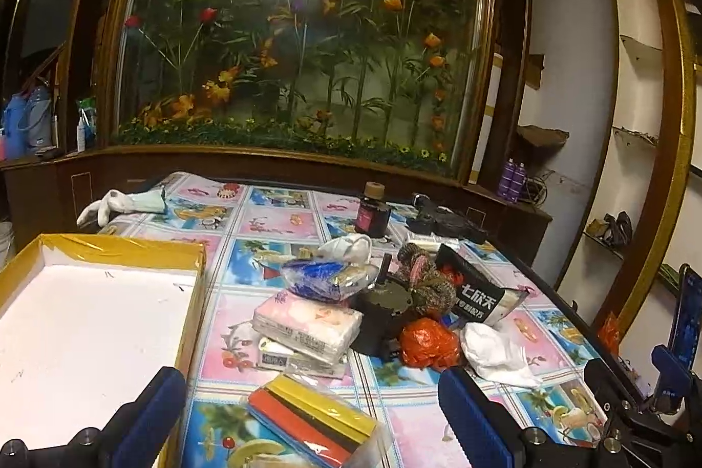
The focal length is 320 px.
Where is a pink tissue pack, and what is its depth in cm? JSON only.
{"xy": [319, 330], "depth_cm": 22.7}
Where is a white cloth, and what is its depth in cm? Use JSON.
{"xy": [495, 358], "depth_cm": 26.1}
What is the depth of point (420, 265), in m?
0.30
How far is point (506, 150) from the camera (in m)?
1.33
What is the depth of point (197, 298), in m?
0.27
